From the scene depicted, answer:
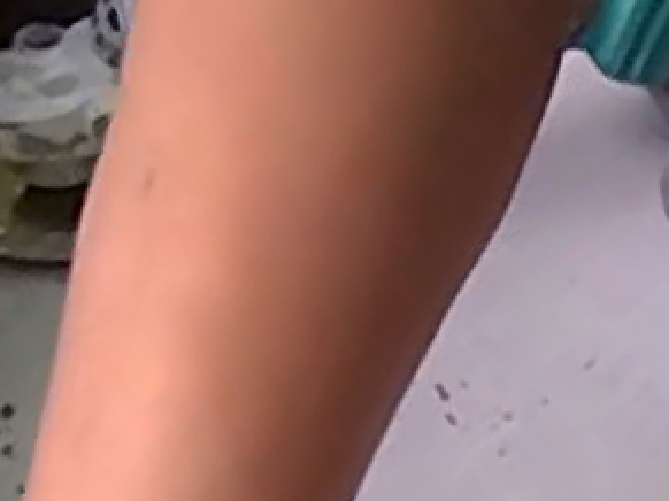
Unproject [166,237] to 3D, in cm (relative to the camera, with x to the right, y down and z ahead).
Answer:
(-2.8, -0.2, 26.1)

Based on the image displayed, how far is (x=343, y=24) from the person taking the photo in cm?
27.5

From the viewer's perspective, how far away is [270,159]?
0.263 m

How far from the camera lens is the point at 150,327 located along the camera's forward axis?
0.251 meters

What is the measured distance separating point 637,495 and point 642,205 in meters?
0.161

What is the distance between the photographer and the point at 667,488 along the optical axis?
517 millimetres

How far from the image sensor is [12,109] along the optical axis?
588 millimetres

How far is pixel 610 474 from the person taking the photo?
51.9 centimetres

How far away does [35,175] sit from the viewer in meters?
0.608

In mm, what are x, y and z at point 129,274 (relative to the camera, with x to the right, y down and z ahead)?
(-35, 4, 262)

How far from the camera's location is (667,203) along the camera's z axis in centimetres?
61.0

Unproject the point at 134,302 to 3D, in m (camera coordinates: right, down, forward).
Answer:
(-0.033, 0.009, 0.257)

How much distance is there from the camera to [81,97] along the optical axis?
58.9 centimetres

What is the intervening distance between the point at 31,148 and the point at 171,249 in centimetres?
35.1
